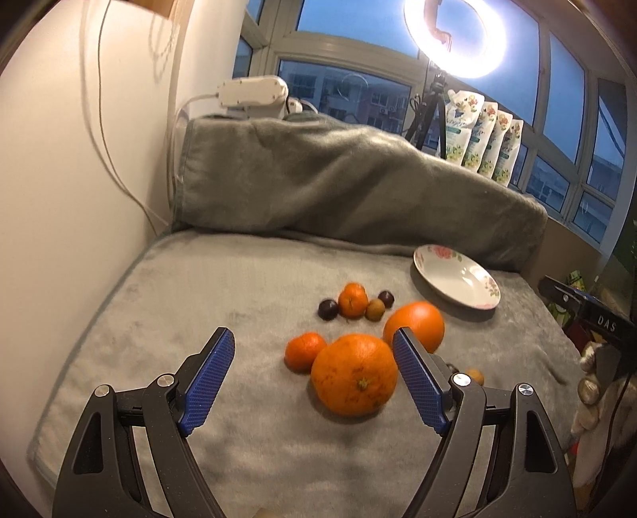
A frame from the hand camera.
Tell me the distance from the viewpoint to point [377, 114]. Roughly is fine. About 0.97 metres.
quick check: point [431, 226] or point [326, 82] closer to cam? Point [431, 226] is in front.
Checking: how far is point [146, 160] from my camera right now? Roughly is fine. 0.29 metres or so.
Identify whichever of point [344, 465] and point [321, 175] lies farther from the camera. Point [321, 175] is deeper.
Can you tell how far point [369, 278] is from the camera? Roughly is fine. It's about 0.37 metres away.
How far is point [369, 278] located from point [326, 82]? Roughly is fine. Roughly 0.98 metres.
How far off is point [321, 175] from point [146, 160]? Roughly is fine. It's about 0.28 metres.
